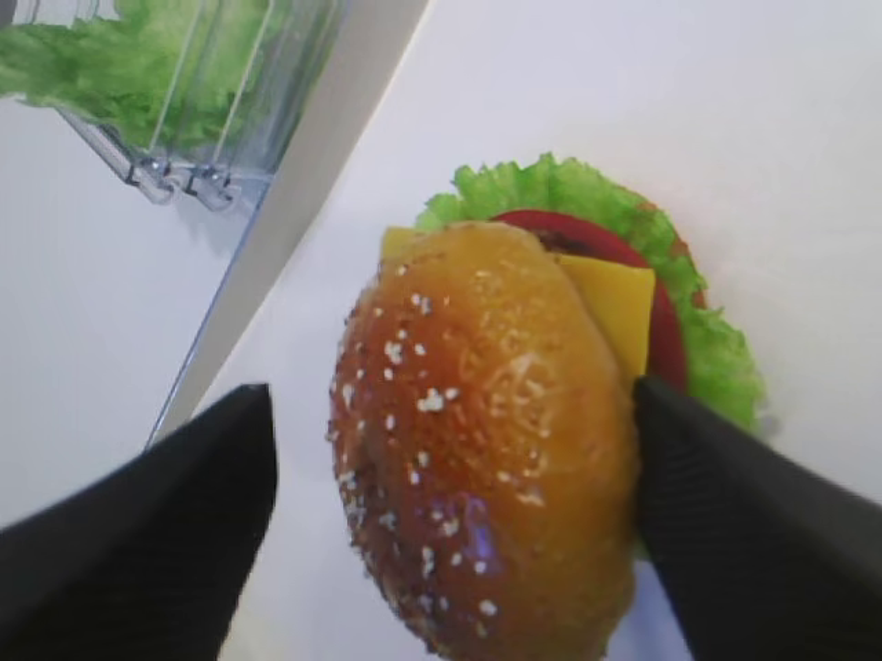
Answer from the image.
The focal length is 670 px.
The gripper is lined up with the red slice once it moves 33 mm to the right and 22 mm up.
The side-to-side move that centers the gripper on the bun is 5 mm to the right.
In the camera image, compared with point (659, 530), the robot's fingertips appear higher.
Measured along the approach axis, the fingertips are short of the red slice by 68 mm.
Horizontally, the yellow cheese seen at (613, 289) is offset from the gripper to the right.
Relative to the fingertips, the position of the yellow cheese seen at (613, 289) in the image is higher.
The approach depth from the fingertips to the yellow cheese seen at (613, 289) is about 34 mm.
